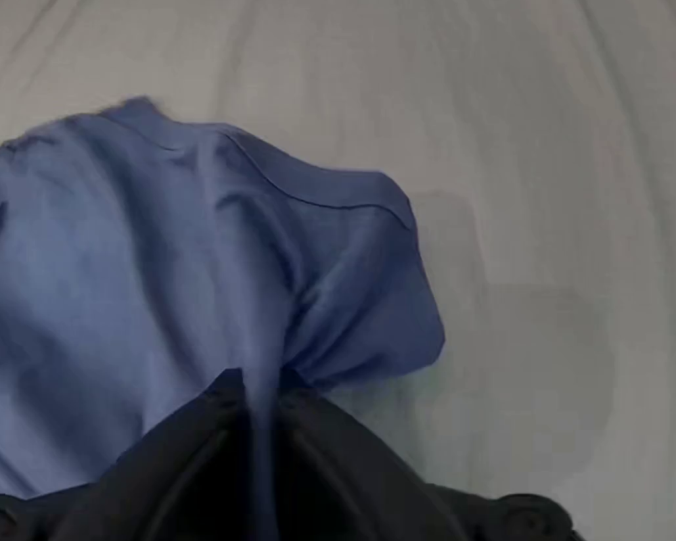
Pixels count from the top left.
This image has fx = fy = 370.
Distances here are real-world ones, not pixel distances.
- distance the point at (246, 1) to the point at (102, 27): 6.4 inches
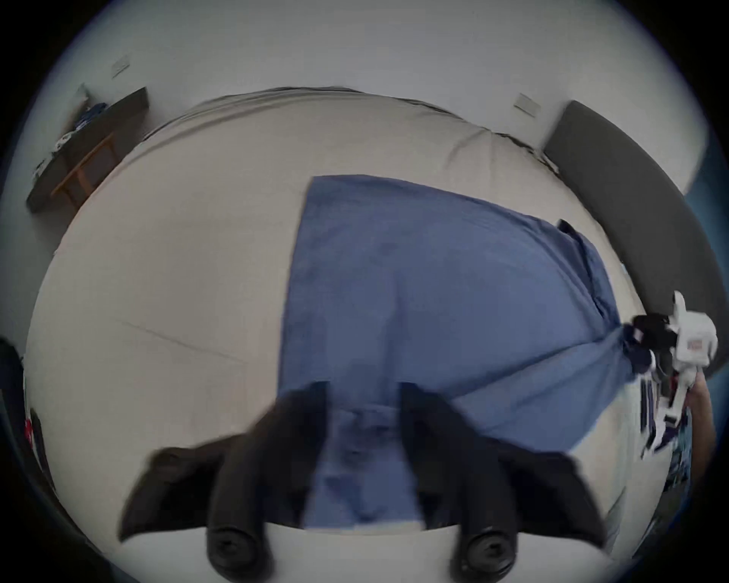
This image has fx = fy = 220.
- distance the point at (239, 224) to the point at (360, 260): 5.9 inches
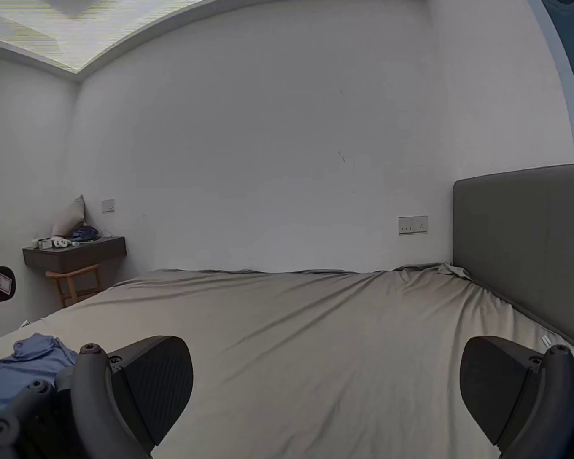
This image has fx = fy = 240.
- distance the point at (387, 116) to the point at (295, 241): 35.0 inches
